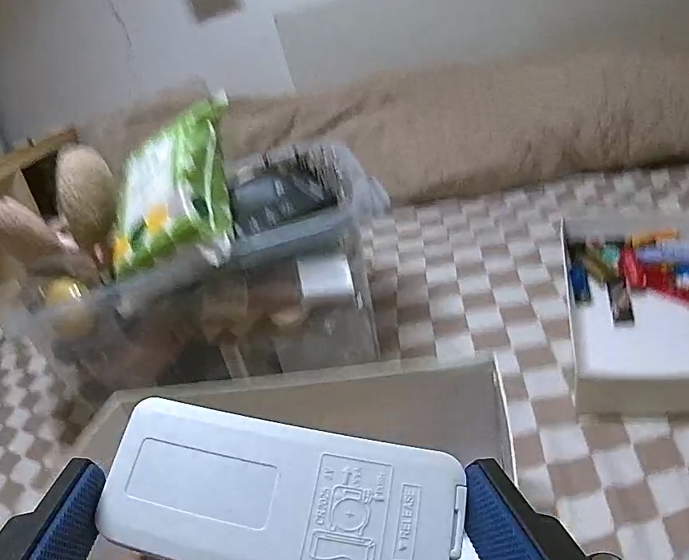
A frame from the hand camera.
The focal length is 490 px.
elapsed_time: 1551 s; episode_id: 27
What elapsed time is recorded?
The recorded elapsed time is 1551 seconds.
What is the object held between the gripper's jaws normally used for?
Controlling a device remotely
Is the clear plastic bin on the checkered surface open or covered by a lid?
The clear plastic bin is open.
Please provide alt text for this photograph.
A gripper holds a white remote control above an open box, with a filled plastic bin and another shallow box on a checkered surface.
Tell me how far into the scene point (624, 334) sits, measured from the camera.
~447 mm
How far away does the white remote located at (280, 520) sit from the point where this was shot?
~94 mm
Looking at this photo, is point (105, 11) or point (276, 365) farther from where the picture was taken?
Point (105, 11)
